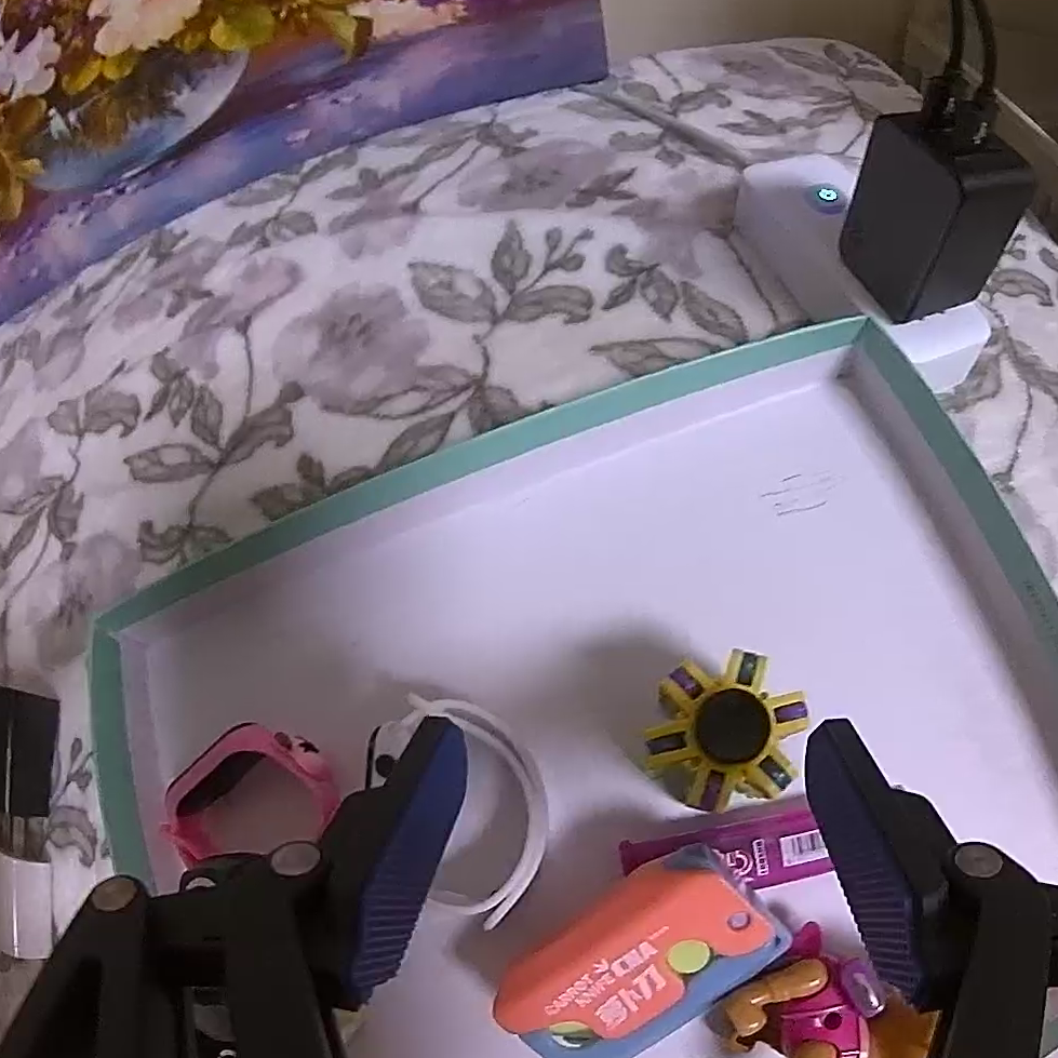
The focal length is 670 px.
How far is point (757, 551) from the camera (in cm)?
20.7
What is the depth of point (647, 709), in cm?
18.9
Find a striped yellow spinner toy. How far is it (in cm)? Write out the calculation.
Pixel: (722, 735)
Edge pixels: (706, 810), (748, 652)
Size in the image = √((748 − 706)² + (810 − 652)²) = 163 px
Actual size ≈ 3.8 cm
Distance from the camera = focal length × actual size / size in the image = 670 × 3.8 / 163 = 15.6 cm
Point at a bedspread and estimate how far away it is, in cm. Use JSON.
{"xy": [410, 291], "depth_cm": 25.9}
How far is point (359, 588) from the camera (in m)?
0.207
